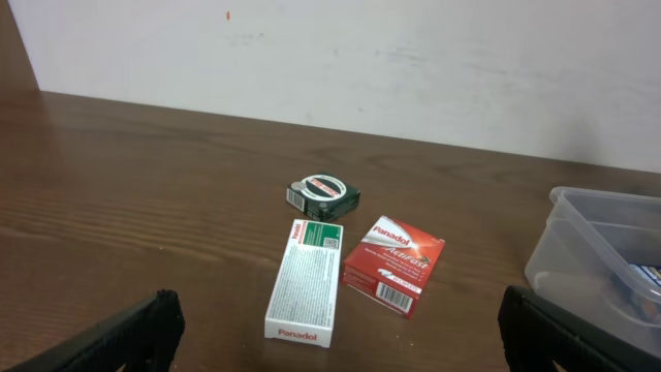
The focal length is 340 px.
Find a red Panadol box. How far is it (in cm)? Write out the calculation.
Location: (390, 261)
Opposite edges: (358, 245), (427, 280)
Size in pixels = √((427 − 358)² + (280 − 245)²) = 77 px
Actual size ≈ 6.7 cm
Depth = focal length × actual size ÷ size in pixels = 340 × 6.7 ÷ 77 = 29.6 cm
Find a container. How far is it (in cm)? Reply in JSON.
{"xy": [600, 239], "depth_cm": 24.7}
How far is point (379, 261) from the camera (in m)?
0.299
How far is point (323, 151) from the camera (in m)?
0.530
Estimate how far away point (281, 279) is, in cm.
27.5
